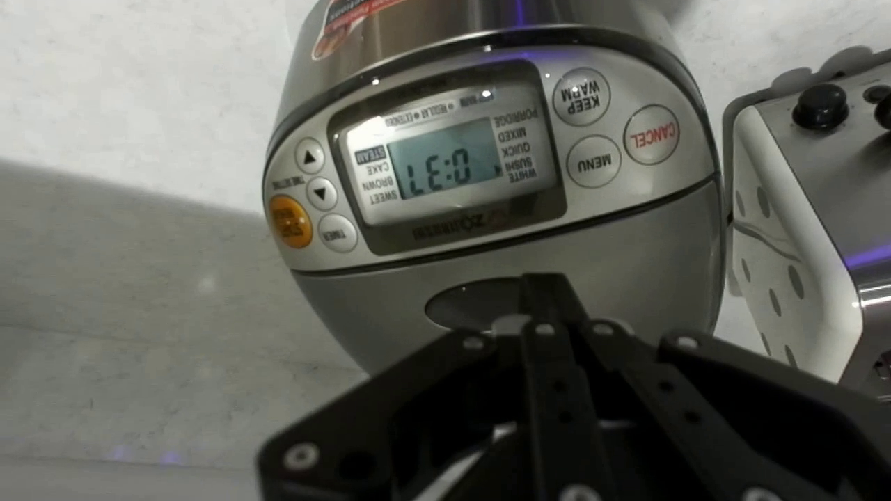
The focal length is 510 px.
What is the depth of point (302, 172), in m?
0.212
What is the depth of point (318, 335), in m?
0.700
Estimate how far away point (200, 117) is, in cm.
38.4
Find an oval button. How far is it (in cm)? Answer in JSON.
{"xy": [292, 223], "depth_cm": 22.6}
